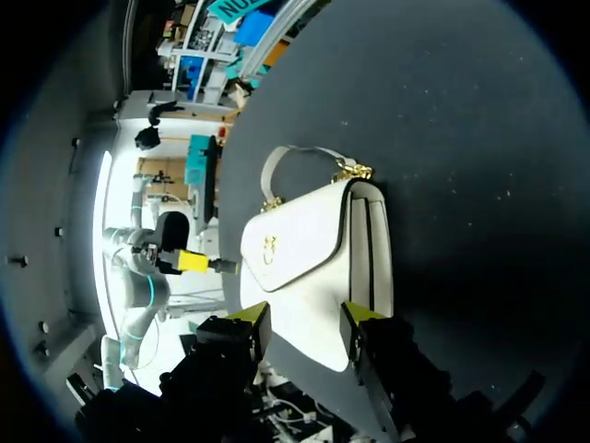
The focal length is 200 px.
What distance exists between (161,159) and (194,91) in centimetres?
130.6

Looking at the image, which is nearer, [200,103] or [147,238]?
[147,238]

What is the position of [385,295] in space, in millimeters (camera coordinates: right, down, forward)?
(62, 51, 136)

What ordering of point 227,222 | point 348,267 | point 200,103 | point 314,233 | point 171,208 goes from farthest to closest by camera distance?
point 200,103 → point 171,208 → point 227,222 → point 314,233 → point 348,267

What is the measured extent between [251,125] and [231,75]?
7.632 feet

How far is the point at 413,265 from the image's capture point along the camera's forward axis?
12.6 centimetres

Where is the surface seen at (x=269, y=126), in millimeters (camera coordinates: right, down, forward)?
(-69, -198, 335)

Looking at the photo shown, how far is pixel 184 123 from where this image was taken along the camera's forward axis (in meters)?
2.531

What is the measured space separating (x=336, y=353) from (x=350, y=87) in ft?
0.811

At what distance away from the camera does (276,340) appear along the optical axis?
1.044 feet

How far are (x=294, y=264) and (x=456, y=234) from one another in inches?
4.74

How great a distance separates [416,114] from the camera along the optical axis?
0.116 meters

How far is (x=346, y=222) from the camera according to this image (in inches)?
4.74

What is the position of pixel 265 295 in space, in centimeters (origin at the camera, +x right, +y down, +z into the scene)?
(-4.2, 7.1, 19.9)

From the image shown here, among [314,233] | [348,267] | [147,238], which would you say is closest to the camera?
[348,267]

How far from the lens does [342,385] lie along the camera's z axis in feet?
0.581

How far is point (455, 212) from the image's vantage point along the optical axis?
10.0 cm

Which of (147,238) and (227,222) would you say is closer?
(147,238)

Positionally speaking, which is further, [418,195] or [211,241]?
[211,241]

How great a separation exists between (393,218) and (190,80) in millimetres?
4067

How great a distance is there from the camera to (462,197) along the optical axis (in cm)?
9.5

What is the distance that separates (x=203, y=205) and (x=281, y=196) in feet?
4.019

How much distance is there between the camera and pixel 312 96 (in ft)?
0.734
